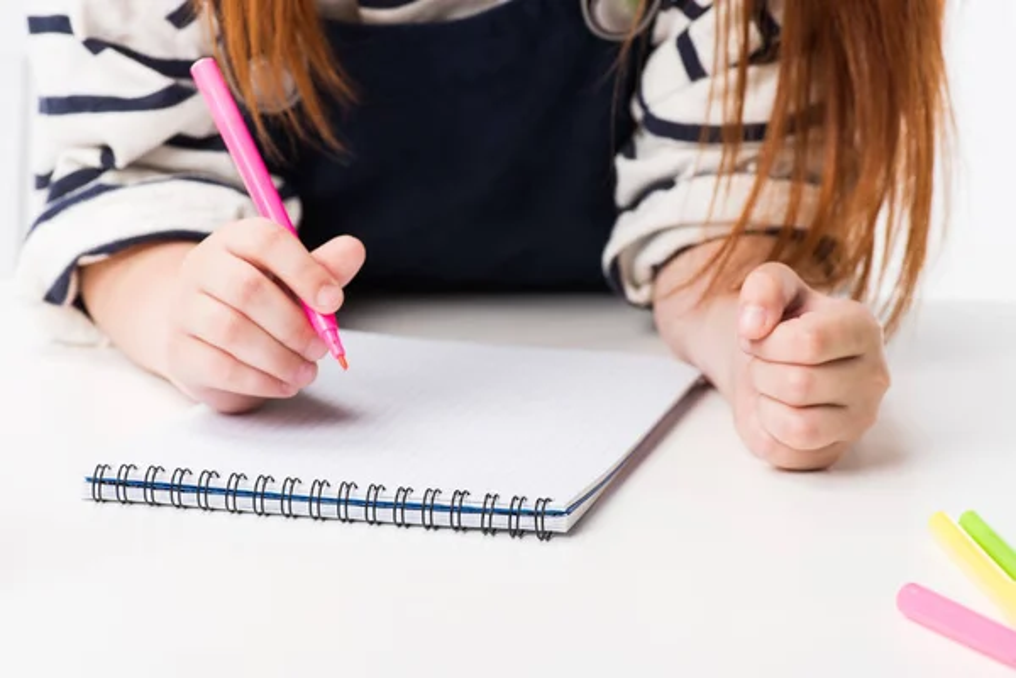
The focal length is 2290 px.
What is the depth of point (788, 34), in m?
0.918
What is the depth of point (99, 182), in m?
0.935
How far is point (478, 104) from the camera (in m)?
0.992
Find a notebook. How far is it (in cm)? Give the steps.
Location: (414, 439)
Edge pixels: (88, 475), (698, 378)
Apparent span = √((698 - 88)² + (475 - 378)²) = 618 px
Real span ≈ 20.8 cm
Distance = focal length · real span / apparent span = 2290 · 20.8 / 618 = 77.1 cm
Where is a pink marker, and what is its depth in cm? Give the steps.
Location: (256, 177)
Edge pixels: (202, 61), (344, 366)
Apparent span = √((344 - 202)² + (366 - 61)²) = 336 px
Real span ≈ 11.8 cm
Distance = focal length · real span / apparent span = 2290 · 11.8 / 336 = 80.4 cm
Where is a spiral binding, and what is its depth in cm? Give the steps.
Location: (320, 499)
Edge pixels: (93, 478), (544, 519)
Apparent span = √((544 - 93)² + (519 - 478)²) = 453 px
Real span ≈ 14.4 cm
Distance = focal length · real span / apparent span = 2290 · 14.4 / 453 = 72.8 cm
